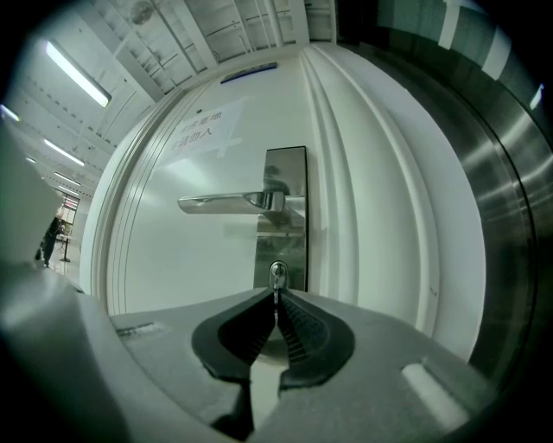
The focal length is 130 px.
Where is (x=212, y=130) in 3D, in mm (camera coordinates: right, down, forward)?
(-167, -241, 280)

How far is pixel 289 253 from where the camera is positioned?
0.150m

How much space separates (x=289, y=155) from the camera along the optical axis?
19.1 centimetres

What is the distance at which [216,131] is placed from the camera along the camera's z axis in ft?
0.899

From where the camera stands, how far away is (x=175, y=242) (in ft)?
0.693

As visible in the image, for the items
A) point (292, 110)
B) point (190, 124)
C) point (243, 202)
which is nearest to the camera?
point (243, 202)

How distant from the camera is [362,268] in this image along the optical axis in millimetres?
104

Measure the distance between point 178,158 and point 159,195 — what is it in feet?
0.363

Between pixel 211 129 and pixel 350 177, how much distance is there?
1.179 feet

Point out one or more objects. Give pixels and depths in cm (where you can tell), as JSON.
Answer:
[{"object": "lock cylinder", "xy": [276, 276], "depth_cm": 14.6}, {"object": "thin key", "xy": [276, 293], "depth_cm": 9.7}, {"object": "person", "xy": [52, 238]}, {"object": "handle", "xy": [226, 203], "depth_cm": 12.7}]

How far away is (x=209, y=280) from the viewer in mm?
176

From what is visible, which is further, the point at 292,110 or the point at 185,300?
the point at 292,110

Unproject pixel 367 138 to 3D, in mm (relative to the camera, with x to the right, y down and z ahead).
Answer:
(112, -104, 125)

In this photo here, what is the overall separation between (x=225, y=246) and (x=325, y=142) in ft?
0.673

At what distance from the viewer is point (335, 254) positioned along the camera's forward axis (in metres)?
0.123

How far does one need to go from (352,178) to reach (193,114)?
573 mm

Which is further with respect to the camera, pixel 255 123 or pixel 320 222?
pixel 255 123

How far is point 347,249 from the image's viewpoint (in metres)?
0.116
